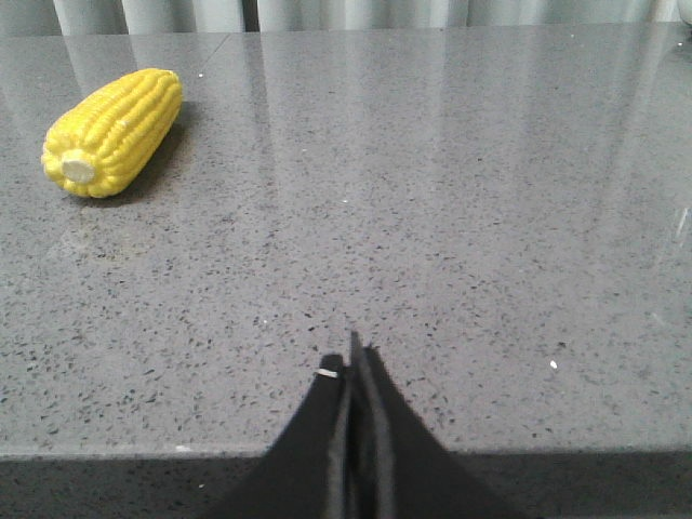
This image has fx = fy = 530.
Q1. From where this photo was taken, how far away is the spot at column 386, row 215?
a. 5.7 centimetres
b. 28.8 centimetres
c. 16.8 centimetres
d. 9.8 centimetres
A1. b

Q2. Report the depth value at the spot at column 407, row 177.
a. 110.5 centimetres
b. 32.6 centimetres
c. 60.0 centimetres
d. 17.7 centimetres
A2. b

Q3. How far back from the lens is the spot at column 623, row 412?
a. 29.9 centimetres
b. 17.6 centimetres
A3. b

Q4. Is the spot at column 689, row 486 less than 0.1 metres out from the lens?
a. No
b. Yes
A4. a

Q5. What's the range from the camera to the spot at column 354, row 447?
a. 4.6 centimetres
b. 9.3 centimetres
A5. b

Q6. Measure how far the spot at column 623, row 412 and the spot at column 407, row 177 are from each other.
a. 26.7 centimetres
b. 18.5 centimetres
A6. b

